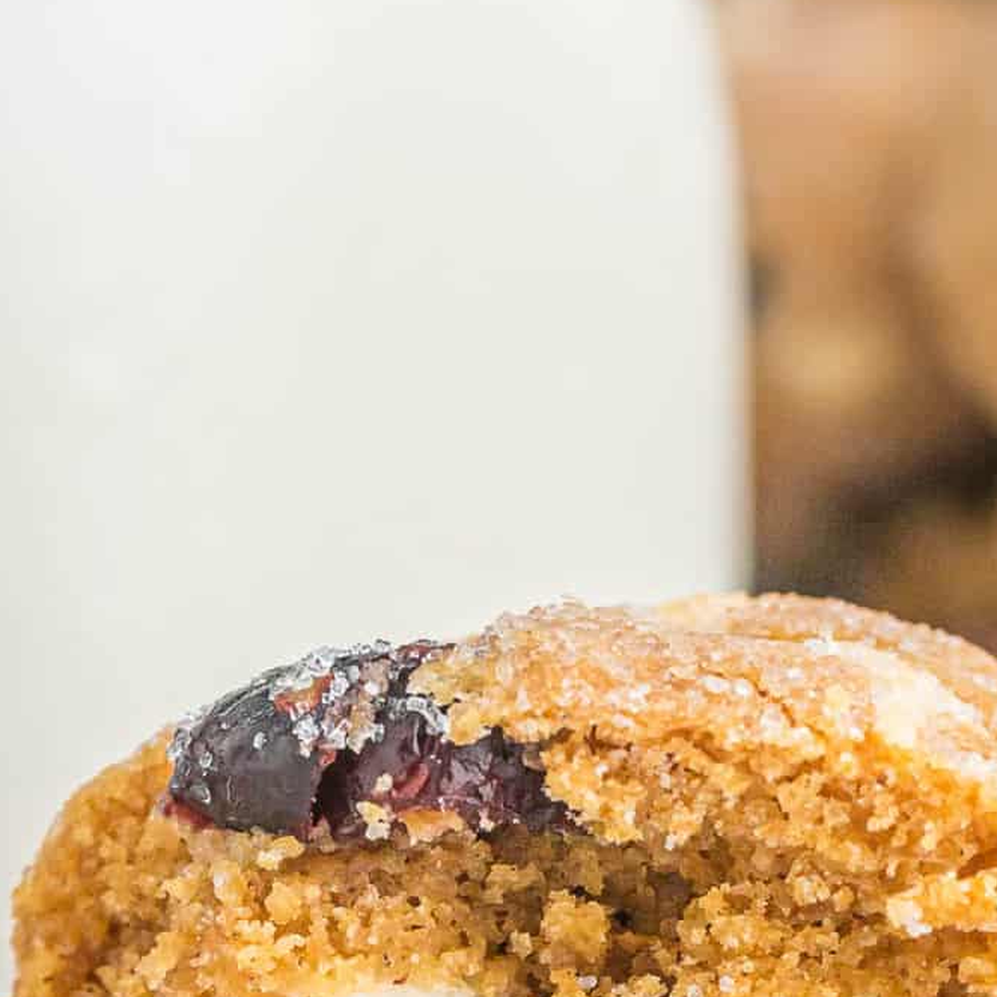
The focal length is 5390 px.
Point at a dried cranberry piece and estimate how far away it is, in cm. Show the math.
Position in the image: (348, 755)
Edges: (176, 743), (541, 773)
Apparent span = √((541 - 176)² + (773 - 743)²) = 366 px
Real span ≈ 1.5 cm
Depth = focal length × real span / apparent span = 5390 × 1.5 / 366 = 22.1 cm
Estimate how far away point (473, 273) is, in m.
0.31
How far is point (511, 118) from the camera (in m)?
0.31
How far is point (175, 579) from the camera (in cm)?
29.0
